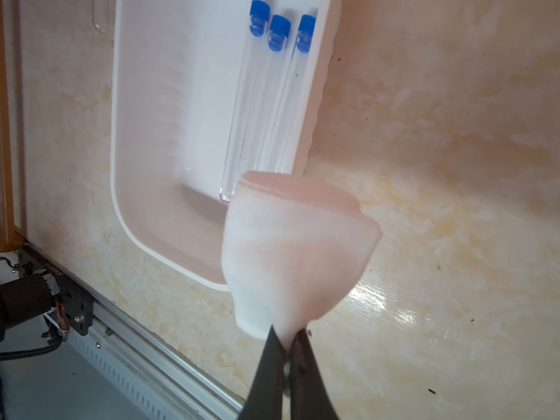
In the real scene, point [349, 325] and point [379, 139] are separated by 15.1 cm, point to point.
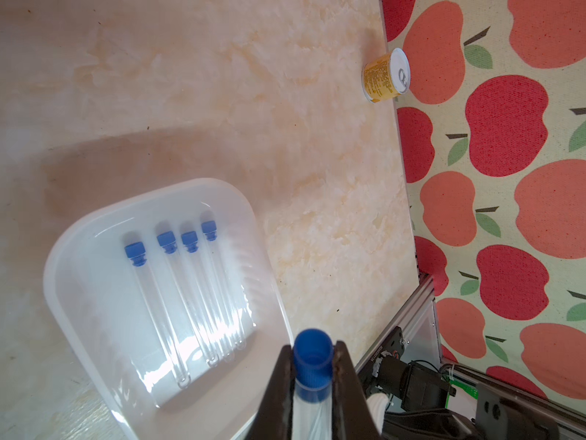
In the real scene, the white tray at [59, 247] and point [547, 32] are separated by 71.4 cm, point to point.
